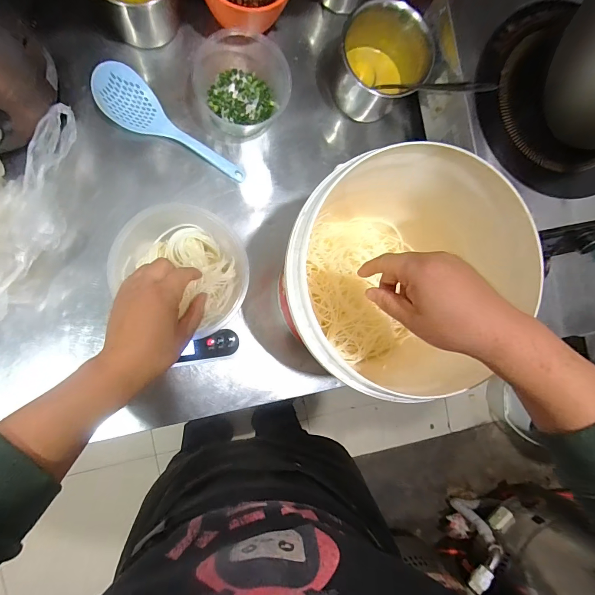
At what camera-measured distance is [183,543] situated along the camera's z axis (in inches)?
10.92

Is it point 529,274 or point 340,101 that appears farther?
point 340,101

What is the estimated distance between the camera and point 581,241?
599 mm

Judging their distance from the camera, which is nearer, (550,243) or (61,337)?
(61,337)

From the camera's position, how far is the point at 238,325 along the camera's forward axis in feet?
1.815

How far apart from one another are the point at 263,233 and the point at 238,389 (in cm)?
25.6

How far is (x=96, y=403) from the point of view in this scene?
0.289m

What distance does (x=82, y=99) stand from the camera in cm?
52.7

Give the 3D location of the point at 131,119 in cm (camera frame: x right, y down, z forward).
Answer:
(-25.9, -27.3, 53.2)

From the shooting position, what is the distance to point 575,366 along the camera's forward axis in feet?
0.922

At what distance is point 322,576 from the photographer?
0.220 m

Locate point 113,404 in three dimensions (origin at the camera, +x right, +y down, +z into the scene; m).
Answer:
(-0.171, 0.099, 0.299)

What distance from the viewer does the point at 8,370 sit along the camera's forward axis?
1.557ft

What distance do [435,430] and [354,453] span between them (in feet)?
1.203

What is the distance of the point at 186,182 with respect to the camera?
55.3cm

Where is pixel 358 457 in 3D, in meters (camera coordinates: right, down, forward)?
(0.240, 0.651, 1.375)

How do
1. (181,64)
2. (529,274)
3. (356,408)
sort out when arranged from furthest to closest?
(356,408) → (181,64) → (529,274)

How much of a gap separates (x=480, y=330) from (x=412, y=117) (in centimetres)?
48.7

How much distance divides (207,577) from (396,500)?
4.599ft

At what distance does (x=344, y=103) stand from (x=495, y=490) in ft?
5.335

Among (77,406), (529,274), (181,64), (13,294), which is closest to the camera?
(77,406)

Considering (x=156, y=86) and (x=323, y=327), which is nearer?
(x=323, y=327)

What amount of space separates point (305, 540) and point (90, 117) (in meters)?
0.628
